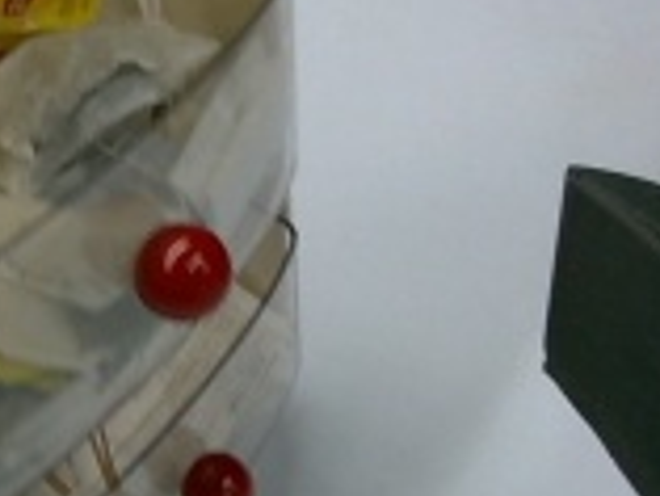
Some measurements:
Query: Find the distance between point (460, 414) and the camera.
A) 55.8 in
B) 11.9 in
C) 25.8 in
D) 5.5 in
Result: B)
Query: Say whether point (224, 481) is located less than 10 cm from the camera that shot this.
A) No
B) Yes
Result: A)
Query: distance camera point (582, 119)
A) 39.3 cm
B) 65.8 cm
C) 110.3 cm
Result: A)
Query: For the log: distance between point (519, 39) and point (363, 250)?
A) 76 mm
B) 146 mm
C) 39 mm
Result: B)
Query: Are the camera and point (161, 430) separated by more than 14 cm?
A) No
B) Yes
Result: B)
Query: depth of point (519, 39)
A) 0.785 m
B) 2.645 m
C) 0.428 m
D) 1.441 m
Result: C)
